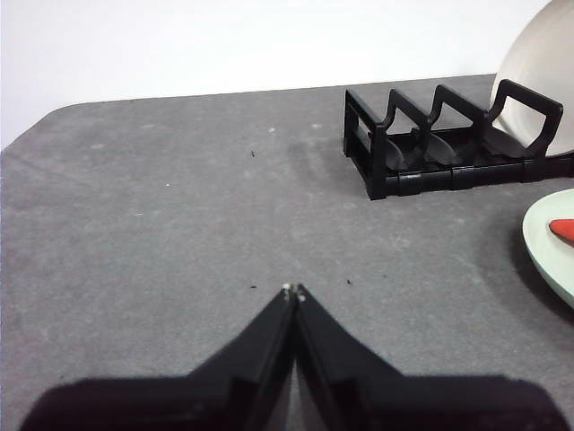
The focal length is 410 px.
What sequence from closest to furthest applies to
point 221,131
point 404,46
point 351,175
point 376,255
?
1. point 376,255
2. point 351,175
3. point 221,131
4. point 404,46

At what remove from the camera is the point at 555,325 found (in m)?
0.264

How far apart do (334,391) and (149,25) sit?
0.740 meters

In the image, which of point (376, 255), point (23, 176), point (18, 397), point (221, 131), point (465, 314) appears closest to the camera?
point (18, 397)

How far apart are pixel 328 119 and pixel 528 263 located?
0.361 metres

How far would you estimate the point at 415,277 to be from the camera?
0.307 m

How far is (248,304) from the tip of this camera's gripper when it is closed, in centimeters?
16.5

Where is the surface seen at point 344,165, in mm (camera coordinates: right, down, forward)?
(59, -59, 472)

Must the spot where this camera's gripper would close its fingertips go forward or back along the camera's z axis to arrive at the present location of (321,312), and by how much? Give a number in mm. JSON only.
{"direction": "back", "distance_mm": 23}

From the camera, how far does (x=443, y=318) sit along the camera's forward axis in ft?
0.898

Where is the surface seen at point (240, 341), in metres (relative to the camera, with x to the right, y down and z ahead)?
(-0.012, 0.028, 0.092)

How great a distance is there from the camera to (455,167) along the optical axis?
1.336 ft

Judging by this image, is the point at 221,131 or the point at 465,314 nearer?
the point at 465,314

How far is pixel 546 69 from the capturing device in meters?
0.472

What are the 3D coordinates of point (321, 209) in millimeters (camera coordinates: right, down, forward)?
(27, -6, 394)

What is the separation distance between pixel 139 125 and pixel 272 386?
0.598 meters

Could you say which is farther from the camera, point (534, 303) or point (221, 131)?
point (221, 131)

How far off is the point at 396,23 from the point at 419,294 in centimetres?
58.8

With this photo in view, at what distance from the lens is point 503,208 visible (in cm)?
38.2

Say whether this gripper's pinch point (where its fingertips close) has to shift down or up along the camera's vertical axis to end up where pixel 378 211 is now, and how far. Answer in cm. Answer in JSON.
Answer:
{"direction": "up", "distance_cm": 3.1}

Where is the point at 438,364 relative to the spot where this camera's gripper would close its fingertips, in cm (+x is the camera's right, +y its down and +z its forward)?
(8.6, 6.1, 11.1)

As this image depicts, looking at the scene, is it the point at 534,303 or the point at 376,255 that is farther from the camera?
the point at 376,255

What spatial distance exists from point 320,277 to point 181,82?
1.806 ft

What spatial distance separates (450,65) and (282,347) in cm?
79.9

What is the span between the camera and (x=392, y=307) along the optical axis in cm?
28.3

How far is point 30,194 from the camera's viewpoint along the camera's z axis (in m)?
0.441

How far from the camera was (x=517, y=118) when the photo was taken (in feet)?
1.585
